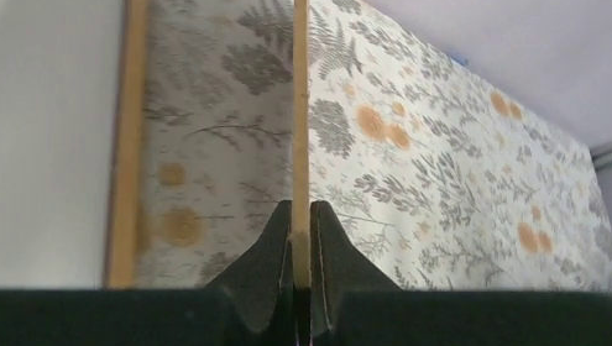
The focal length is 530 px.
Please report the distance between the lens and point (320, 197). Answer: Maybe 464 mm.
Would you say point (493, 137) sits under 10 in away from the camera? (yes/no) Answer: no
